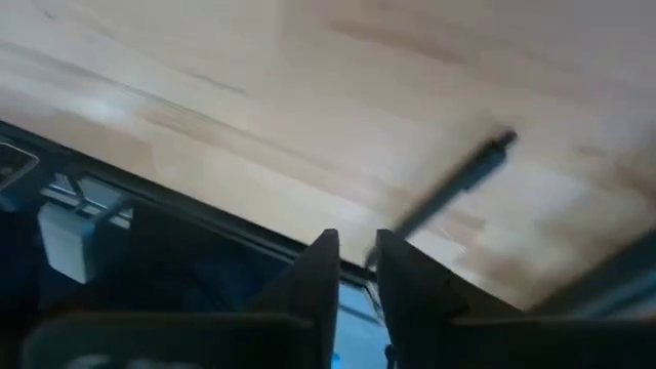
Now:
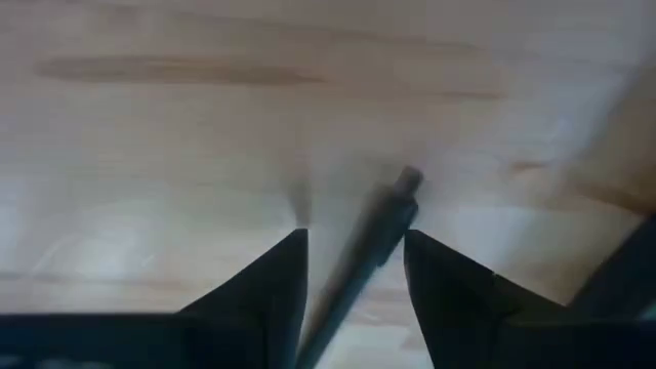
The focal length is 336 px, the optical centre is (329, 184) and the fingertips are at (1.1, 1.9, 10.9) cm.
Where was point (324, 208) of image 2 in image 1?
[444, 141]
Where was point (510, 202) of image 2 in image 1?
[573, 175]
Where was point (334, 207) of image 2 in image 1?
[451, 142]
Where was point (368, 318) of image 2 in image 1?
[442, 231]
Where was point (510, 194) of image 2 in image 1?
[574, 169]
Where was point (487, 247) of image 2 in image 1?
[546, 202]
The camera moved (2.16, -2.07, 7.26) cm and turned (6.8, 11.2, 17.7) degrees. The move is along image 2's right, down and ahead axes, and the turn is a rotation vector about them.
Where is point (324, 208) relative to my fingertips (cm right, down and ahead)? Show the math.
Same point in image 1: (444, 141)
Lens distortion: small
Without the rotation = (444, 141) rotated by (-6.8, -11.2, -17.7) degrees = (363, 160)
Parallax in y = 160 - 208 = -48 px
Pixels from centre = 160 - 184 = -24 px
Depth = (focal length * move down - pixels from centre * move ahead) / parallax = (336 * (-2.07) - (-24) * 7.26) / (-48) = (-695.52 - (-174.24)) / (-48) = -521.28 / (-48) = 10.9 cm
Right of the camera = (x - centre x) * depth / focal length = (324 - 329) * 10.9 / 336 = -0.2 cm
Down from the camera = (y - centre y) * depth / focal length = (208 - 184) * 10.9 / 336 = 0.8 cm
Offset = (right, down, depth) - fingertips = (-0.2, 0.8, 10.9) - (1.1, 1.9, 10.9) = (-1.3, -1.1, 0.0) cm
If I closed now, would that point be between the fingertips? maybe
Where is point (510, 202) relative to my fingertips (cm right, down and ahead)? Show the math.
Same point in image 1: (573, 175)
Lens distortion: small
Without the rotation = (573, 175) rotated by (-6.8, -11.2, -17.7) degrees = (477, 157)
Parallax in y = 157 - 202 = -45 px
Pixels from centre = 157 - 184 = -27 px
Depth = (focal length * move down - pixels from centre * move ahead) / parallax = (336 * (-2.07) - (-27) * 7.26) / (-45) = (-695.52 - (-196.02)) / (-45) = -499.5 / (-45) = 11.1 cm
Right of the camera = (x - centre x) * depth / focal length = (510 - 329) * 11.1 / 336 = 6.0 cm
Down from the camera = (y - centre y) * depth / focal length = (202 - 184) * 11.1 / 336 = 0.6 cm
Offset = (right, down, depth) - fingertips = (6.0, 0.6, 11.1) - (1.1, 1.9, 10.9) = (4.9, -1.3, 0.2) cm
If I closed now, would that point be between the fingertips? maybe
